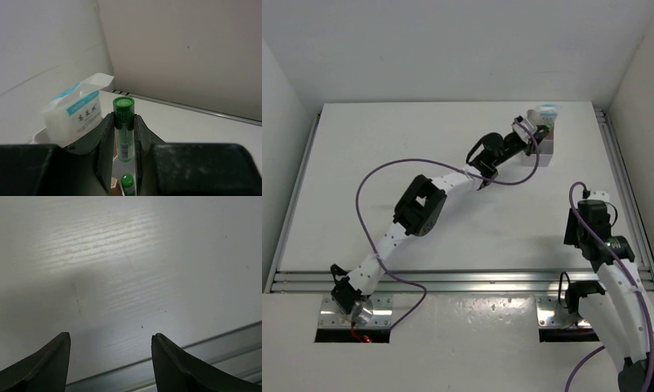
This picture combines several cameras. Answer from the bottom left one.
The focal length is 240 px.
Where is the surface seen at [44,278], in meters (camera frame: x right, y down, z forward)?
(-0.080, -0.014, 0.220)

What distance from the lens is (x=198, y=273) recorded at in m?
0.251

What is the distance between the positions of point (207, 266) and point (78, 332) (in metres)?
0.145

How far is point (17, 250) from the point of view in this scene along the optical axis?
8.36 inches

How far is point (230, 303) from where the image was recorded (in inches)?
10.32

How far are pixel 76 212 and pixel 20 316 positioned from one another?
10.9 cm

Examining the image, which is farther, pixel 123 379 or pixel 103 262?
pixel 123 379

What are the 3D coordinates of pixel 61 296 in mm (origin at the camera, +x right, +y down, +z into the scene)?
(-65, 2, 225)

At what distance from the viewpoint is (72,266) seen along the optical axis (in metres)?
0.224

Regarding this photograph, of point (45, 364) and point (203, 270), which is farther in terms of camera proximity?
point (203, 270)

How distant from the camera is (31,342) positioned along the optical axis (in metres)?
0.223

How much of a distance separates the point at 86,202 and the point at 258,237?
179 millimetres

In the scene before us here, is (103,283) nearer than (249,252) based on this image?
Yes

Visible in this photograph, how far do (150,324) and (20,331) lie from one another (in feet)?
0.414

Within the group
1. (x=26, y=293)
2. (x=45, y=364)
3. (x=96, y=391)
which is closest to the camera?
(x=45, y=364)

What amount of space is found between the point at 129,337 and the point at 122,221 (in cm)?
11.2

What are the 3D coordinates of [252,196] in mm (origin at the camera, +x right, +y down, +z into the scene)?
(123, -98, 255)

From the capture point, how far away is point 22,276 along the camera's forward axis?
21.6 centimetres

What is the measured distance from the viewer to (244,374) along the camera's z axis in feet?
0.934

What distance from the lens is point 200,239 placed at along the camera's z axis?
0.248 m

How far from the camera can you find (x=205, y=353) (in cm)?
27.1

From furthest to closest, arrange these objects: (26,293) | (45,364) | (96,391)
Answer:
(96,391) → (26,293) → (45,364)

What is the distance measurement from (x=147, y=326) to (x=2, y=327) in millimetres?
139
